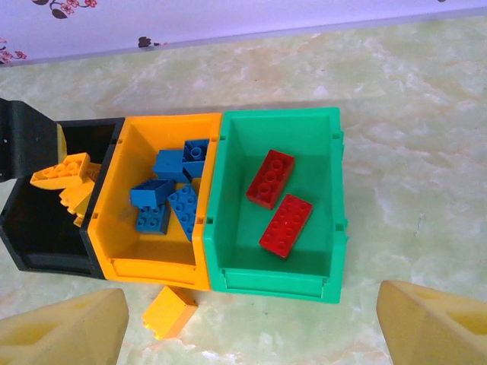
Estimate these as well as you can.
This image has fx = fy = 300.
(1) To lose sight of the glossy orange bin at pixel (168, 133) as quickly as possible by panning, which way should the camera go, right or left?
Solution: right
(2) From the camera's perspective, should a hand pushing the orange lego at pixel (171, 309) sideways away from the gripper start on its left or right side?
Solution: right
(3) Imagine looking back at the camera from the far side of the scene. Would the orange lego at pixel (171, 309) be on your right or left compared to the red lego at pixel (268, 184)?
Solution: right
